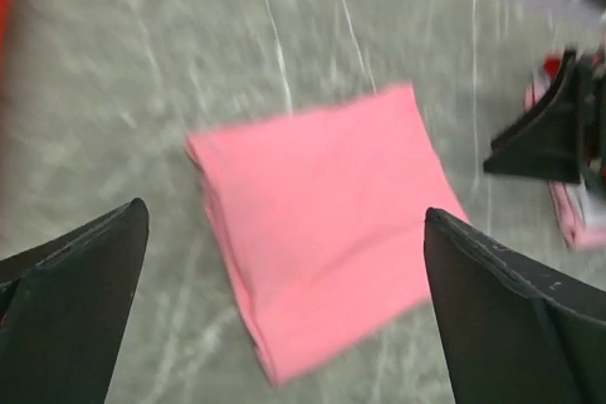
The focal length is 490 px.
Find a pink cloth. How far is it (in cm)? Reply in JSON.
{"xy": [321, 195], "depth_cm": 45.0}
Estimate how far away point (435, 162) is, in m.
0.530
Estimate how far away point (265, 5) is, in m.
0.503
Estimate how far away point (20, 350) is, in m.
0.084
